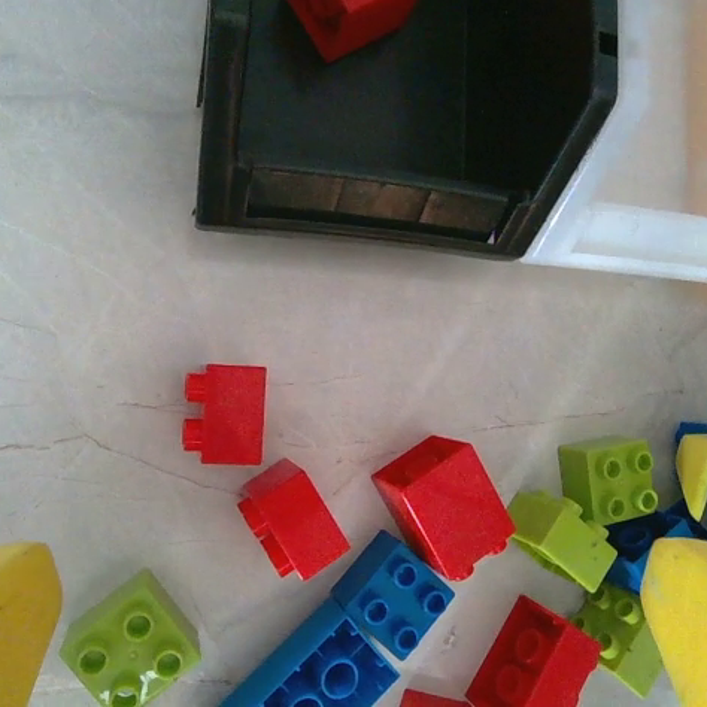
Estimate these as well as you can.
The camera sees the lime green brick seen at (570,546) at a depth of 22.0 centimetres.
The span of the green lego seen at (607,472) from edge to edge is 3.7 centimetres.
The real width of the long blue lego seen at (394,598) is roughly 3.5 centimetres.
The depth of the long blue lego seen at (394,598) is 21.1 centimetres.
